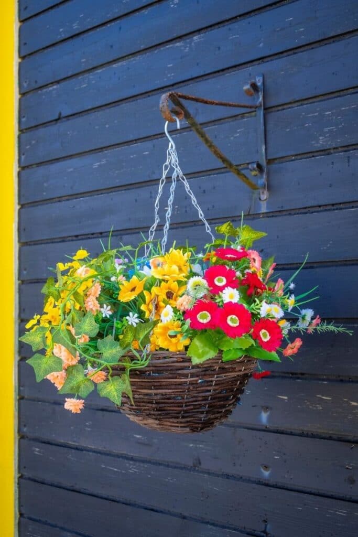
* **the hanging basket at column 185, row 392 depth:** 5 feet
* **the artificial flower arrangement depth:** 5 feet
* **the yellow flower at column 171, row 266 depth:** 6 feet
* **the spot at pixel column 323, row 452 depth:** 7 feet
